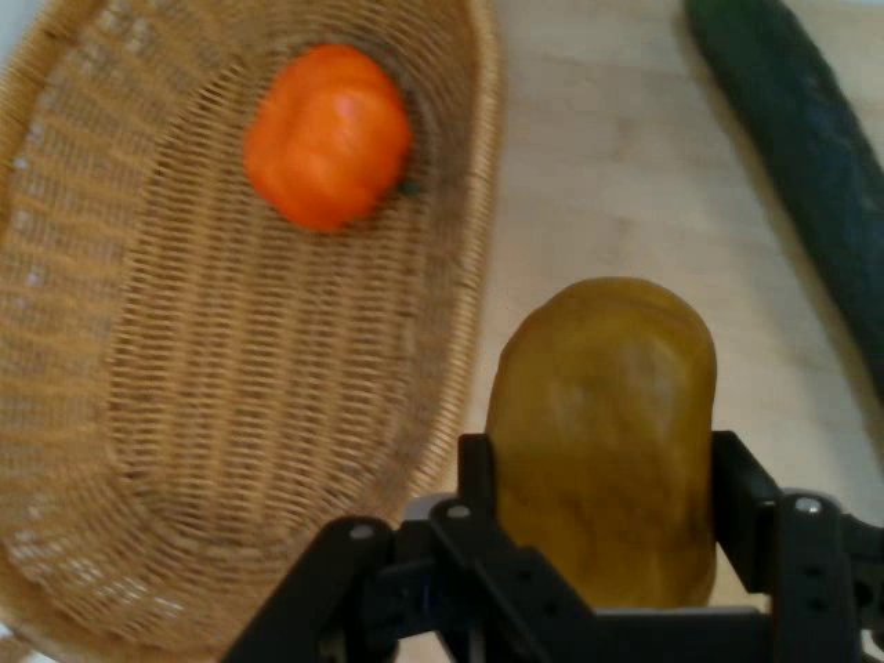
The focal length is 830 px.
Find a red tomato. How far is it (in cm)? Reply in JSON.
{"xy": [328, 134], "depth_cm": 35.4}
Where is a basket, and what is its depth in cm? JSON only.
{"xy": [209, 456], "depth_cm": 41.1}
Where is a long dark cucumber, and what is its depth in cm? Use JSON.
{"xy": [808, 152], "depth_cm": 33.5}
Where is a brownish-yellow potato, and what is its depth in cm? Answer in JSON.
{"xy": [609, 413], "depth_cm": 16.5}
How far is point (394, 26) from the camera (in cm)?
42.2
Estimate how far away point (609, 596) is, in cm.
16.4
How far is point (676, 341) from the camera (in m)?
0.167
